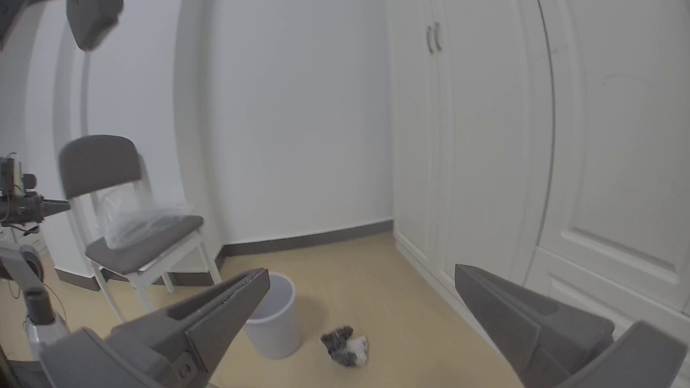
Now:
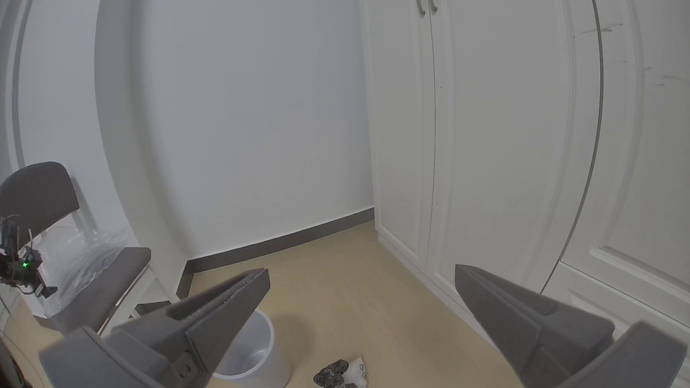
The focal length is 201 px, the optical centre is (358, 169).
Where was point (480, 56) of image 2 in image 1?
[470, 84]
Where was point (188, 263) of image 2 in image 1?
[224, 247]
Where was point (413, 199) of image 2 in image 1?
[424, 203]
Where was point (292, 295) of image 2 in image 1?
[313, 282]
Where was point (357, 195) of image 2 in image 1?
[380, 205]
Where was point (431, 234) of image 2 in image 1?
[437, 233]
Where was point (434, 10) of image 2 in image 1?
[439, 50]
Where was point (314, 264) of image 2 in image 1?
[335, 261]
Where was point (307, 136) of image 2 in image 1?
[341, 149]
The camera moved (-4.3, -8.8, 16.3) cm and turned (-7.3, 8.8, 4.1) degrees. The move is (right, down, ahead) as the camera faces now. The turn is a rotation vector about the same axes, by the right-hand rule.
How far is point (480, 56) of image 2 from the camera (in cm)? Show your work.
Same point in image 1: (470, 84)
Lens distortion: too large to triangulate
Depth by eye ≈ 37.6 cm
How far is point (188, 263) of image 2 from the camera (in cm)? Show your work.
Same point in image 1: (224, 247)
Lens distortion: too large to triangulate
Depth by eye ≈ 81.7 cm
